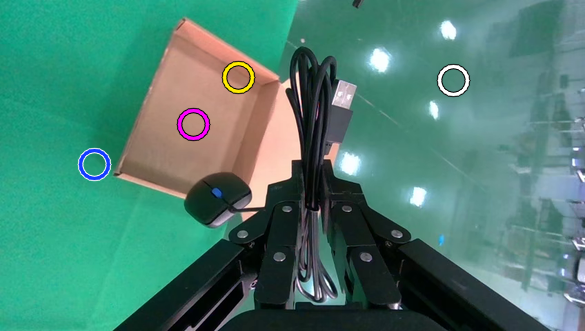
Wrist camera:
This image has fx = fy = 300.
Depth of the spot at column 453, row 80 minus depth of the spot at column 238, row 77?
1429mm

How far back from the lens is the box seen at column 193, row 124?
462mm

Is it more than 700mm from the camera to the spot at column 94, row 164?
Nope

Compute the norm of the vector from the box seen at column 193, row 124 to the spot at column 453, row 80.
1949mm

